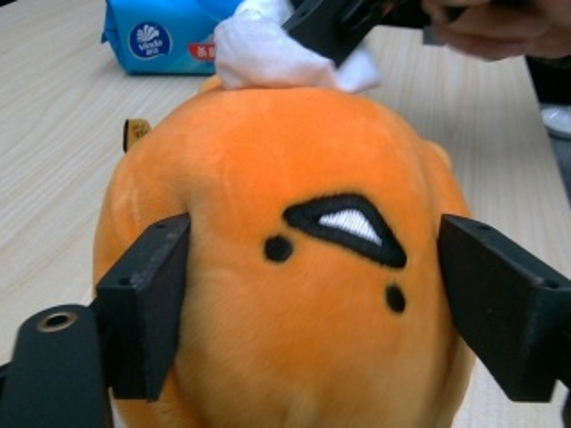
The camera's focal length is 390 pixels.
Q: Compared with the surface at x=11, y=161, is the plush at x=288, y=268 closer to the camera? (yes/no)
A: Yes
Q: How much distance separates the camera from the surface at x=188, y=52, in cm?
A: Roughly 31.8 cm.
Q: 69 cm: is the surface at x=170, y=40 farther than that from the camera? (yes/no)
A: No
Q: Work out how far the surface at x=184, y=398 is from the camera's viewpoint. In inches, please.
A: Depth: 2.9 in.
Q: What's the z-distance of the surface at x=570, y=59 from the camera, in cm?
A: That's 22.5 cm.
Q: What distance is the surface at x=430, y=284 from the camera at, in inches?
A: 3.2 in, roughly.
